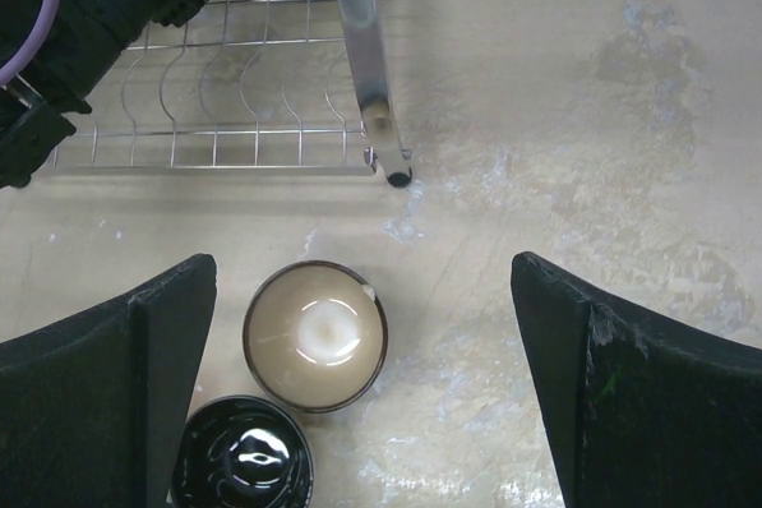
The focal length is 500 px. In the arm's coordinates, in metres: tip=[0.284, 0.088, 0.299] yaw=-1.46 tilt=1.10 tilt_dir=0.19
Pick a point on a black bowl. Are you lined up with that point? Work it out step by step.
Black bowl: at (245, 457)
Spot straight below the gripper: (414, 295)
Offset right in the image ≈ -0.139 m
Offset up in the image ≈ -0.132 m
Image right, in the arm's axes = (cos(yaw), sin(yaw)) = (cos(-1.46), sin(-1.46)) = (0.111, -0.994)
Image up, in the arm's axes = (-sin(yaw), cos(yaw)) = (0.994, 0.111)
Move = offset right × image right + offset up × image up = -0.139 × (0.111, -0.994) + (-0.132) × (0.994, 0.111) = (-0.147, 0.124) m
Target = tip + move = (0.284, 0.088) + (-0.147, 0.124) = (0.137, 0.212) m
Length of the move = √((-0.147)² + 0.124²) = 0.192 m
Lined up (within 0.02 m)? 0.192 ≥ 0.02, so no
